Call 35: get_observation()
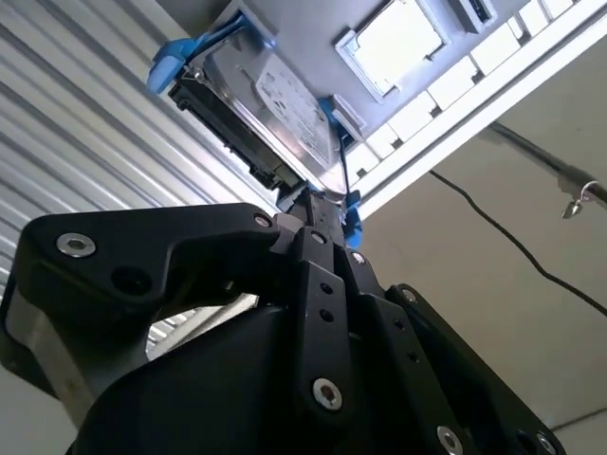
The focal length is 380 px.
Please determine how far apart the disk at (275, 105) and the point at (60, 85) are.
21.6 cm
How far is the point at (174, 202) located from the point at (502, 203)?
117.8 cm
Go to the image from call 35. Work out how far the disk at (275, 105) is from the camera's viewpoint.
19.0 cm
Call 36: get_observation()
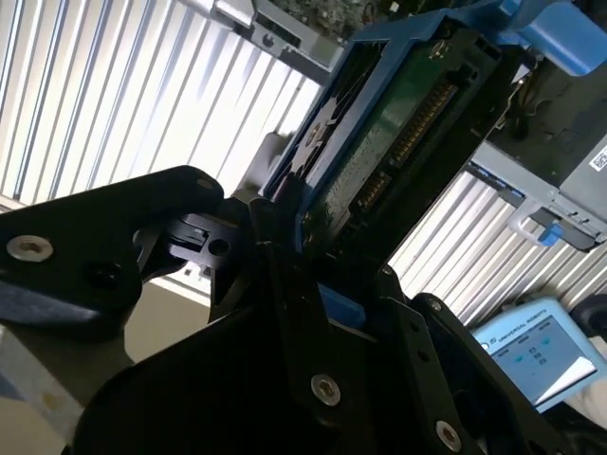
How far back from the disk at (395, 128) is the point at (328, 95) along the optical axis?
6.8 cm
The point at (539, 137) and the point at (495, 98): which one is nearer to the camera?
The point at (495, 98)
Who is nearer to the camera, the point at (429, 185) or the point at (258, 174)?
The point at (429, 185)
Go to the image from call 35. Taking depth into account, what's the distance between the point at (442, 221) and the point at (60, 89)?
119.3 cm
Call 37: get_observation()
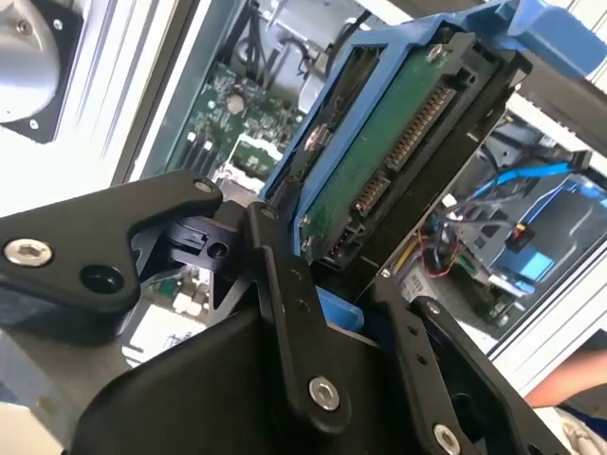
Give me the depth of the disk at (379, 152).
11.0 cm
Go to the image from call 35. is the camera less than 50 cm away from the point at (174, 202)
Yep
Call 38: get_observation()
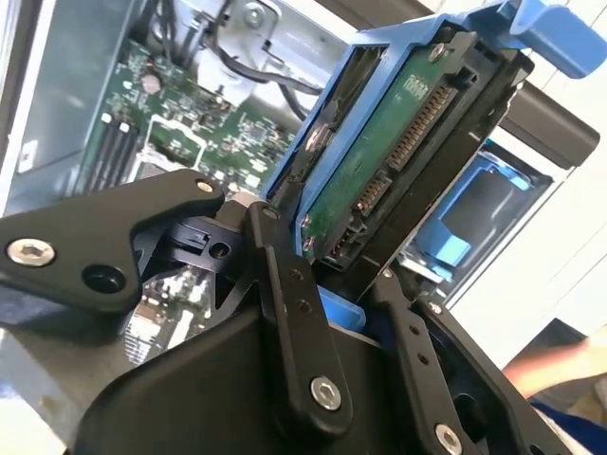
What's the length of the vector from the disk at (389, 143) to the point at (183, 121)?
38.1 cm
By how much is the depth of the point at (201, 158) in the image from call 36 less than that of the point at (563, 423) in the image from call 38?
52.9 cm
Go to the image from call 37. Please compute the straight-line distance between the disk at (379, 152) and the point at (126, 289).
7.6 cm
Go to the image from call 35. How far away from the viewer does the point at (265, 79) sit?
20.5 cm
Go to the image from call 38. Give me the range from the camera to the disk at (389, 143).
10.6 cm
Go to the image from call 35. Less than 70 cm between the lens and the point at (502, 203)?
Nope
